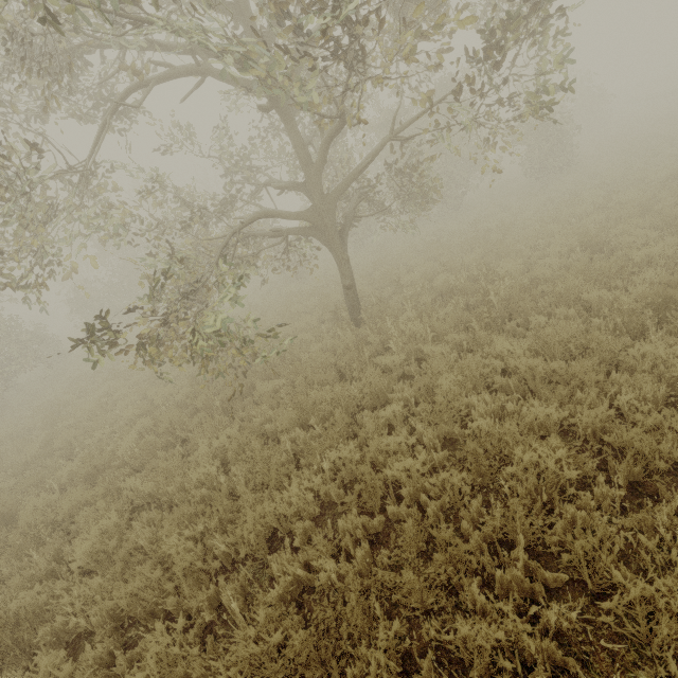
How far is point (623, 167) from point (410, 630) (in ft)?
59.3

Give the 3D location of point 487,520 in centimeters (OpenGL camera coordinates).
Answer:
(150, -183, -342)

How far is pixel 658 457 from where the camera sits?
3.27m

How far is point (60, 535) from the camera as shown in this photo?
598 centimetres

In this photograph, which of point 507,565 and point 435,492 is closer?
point 507,565

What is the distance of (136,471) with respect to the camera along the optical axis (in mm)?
7195

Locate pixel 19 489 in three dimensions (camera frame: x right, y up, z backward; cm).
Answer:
(-736, -348, -781)

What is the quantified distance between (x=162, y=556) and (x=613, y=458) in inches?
230

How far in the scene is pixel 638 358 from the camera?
15.3 ft

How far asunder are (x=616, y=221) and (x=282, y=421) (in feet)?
35.2

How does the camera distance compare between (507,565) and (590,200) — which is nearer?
(507,565)

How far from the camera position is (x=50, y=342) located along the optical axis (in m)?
19.9

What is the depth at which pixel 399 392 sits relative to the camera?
626cm

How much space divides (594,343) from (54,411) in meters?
15.5

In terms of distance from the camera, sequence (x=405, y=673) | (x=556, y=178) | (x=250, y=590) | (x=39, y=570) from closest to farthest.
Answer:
(x=405, y=673), (x=250, y=590), (x=39, y=570), (x=556, y=178)

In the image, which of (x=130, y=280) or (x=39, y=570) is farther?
(x=130, y=280)

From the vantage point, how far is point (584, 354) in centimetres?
529

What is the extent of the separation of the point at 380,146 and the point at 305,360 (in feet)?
17.1

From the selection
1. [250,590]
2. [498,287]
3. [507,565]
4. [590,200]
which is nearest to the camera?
[507,565]

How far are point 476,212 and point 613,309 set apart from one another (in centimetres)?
1192

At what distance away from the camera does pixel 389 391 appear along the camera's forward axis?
6453 mm

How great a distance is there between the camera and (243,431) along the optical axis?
642 centimetres

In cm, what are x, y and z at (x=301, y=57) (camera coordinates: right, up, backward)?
(-50, 371, -447)
